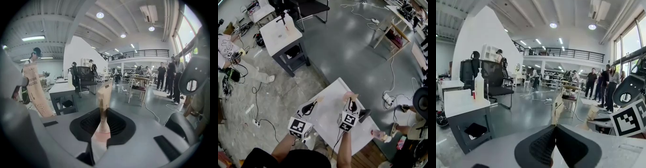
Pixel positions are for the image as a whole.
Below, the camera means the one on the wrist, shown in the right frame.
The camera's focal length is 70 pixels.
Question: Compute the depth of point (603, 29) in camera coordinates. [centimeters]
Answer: 340.4 centimeters

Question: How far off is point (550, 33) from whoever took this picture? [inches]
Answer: 232.6 inches

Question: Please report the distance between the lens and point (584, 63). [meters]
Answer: 4.773 meters

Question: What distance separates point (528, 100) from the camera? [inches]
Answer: 89.4 inches

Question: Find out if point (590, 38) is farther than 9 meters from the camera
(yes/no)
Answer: no

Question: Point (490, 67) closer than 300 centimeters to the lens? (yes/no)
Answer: yes

